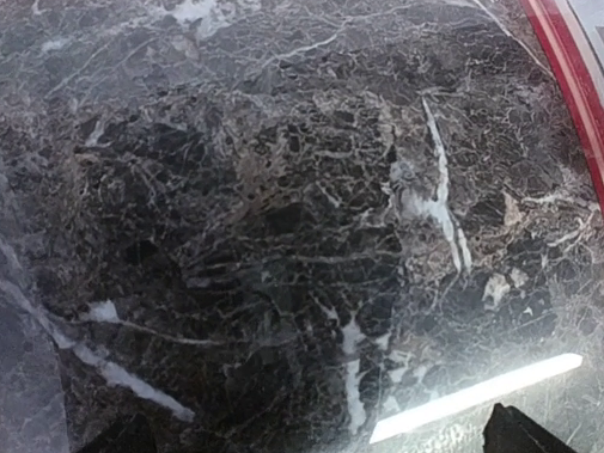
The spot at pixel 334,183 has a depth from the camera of 13.9 centimetres.
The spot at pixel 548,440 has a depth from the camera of 6.8 centimetres.
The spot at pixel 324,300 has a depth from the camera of 13.1 centimetres.
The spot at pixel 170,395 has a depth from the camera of 11.2 centimetres.
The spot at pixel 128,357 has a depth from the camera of 11.1 centimetres.
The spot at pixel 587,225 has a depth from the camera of 18.0 centimetres.
